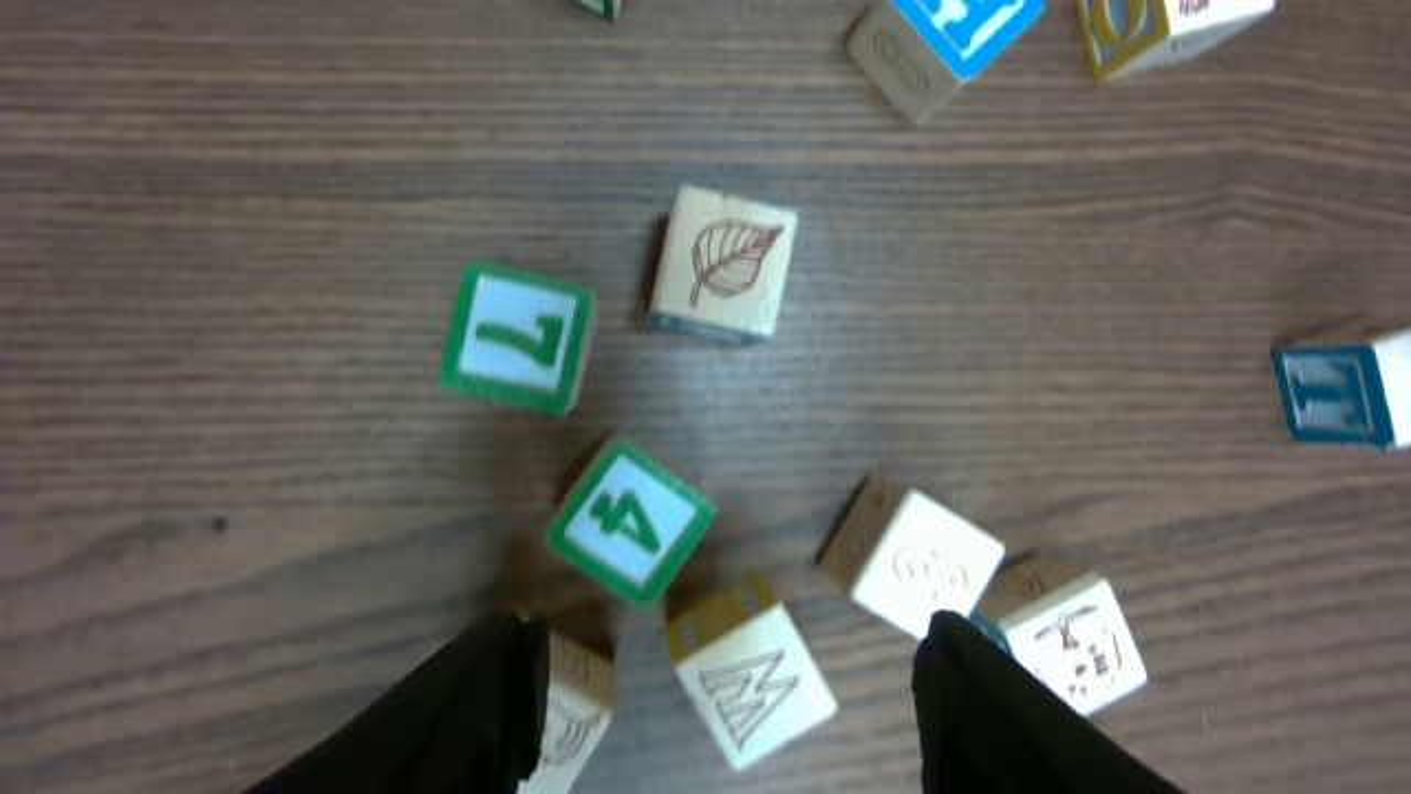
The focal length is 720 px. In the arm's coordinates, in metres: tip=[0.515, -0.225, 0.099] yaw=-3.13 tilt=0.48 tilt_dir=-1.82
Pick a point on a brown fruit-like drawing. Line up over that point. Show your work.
Brown fruit-like drawing: at (733, 243)
Where the gripper would land: (662, 546)
Offset right in the image ≈ 0.015 m
Offset up in the image ≈ 0.071 m
Image right, in the arm's axes = (cos(yaw), sin(yaw)) = (cos(-3.13), sin(-3.13)) = (-1.000, -0.012)
Image up, in the arm's axes = (-sin(yaw), cos(yaw)) = (0.012, -1.000)
Move = offset right · image right + offset up · image up = 0.015 · (-1.000, -0.012) + 0.071 · (0.012, -1.000) = (-0.014, -0.071) m
Goal = tip + move = (0.515, -0.225) + (-0.014, -0.071) = (0.501, -0.296) m
Distance to move = √((-0.014)² + (-0.071)²) = 0.072 m
Already lined up (within 0.02 m)? 0.072 ≥ 0.02, so no
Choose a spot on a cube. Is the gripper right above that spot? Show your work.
Cube: at (746, 671)
Where the gripper would land: (662, 546)
Offset right in the image ≈ 0.021 m
Offset up in the image ≈ -0.030 m
Image right, in the arm's axes = (cos(yaw), sin(yaw)) = (cos(-3.13), sin(-3.13)) = (-1.000, -0.012)
Image up, in the arm's axes = (-sin(yaw), cos(yaw)) = (0.012, -1.000)
Move = offset right · image right + offset up · image up = 0.021 · (-1.000, -0.012) + (-0.030) · (0.012, -1.000) = (-0.021, 0.030) m
Goal = tip + move = (0.515, -0.225) + (-0.021, 0.030) = (0.494, -0.195) m
Distance to move = √((-0.021)² + 0.030²) = 0.037 m
Lined up (within 0.02 m)? 0.037 ≥ 0.02, so no
